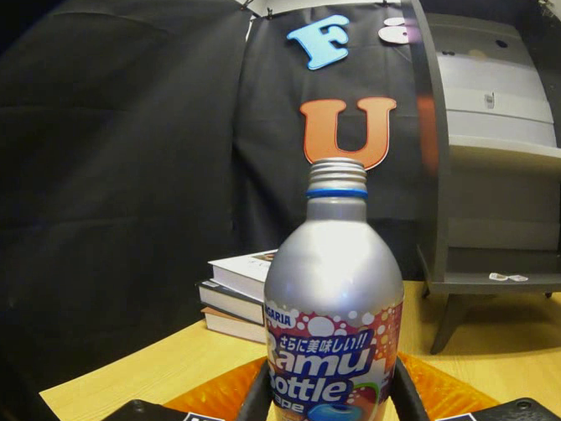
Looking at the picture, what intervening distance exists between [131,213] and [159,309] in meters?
0.339

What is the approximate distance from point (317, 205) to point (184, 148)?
82.5 centimetres

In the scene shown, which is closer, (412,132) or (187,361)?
(187,361)

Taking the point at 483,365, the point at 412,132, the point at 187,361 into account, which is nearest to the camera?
the point at 483,365

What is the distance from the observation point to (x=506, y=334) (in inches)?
10.67

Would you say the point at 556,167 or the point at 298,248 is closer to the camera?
the point at 298,248

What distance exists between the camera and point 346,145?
784 millimetres

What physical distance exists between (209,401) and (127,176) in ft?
2.584

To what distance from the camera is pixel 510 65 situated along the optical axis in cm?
40.1

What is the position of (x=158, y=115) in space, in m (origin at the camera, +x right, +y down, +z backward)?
(-0.413, -0.354, -0.764)

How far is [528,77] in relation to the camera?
0.378 metres

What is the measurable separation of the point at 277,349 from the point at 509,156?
1.210ft

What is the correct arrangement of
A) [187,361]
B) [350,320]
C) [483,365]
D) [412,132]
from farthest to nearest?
[412,132] > [187,361] > [483,365] > [350,320]

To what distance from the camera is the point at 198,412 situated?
0.243 feet

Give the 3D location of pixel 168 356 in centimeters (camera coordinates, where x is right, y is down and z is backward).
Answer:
(-18.0, 22.9, -31.7)

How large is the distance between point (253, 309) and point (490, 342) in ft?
1.218

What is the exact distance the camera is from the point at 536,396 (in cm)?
11.5

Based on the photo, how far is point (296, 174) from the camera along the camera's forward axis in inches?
33.36

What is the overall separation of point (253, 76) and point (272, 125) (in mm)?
281

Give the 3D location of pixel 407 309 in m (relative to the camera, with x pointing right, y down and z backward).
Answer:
(0.248, 0.223, -0.455)

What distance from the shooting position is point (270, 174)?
34.38 inches

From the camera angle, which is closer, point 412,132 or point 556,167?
point 556,167

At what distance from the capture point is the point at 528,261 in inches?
11.74
